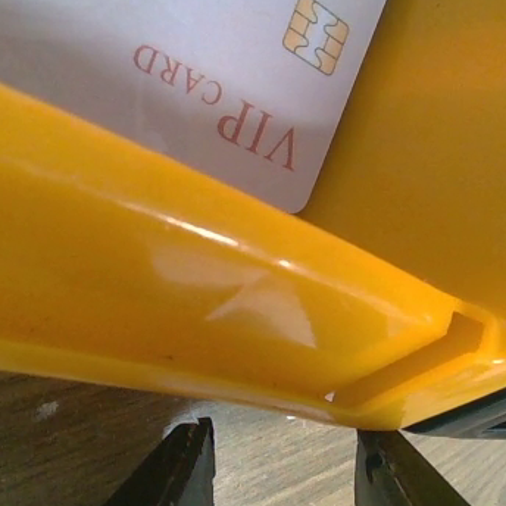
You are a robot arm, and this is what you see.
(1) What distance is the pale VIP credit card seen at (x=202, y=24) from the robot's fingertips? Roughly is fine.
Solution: Distance is 3 inches.
